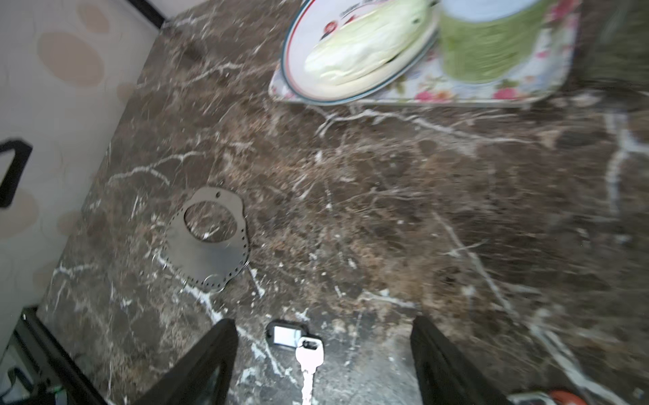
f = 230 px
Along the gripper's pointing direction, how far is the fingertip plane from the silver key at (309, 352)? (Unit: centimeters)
6.2 centimeters
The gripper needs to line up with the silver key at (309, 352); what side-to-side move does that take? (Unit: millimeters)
left by 13 millimeters
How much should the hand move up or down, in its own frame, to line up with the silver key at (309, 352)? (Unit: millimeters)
down by 115 millimeters
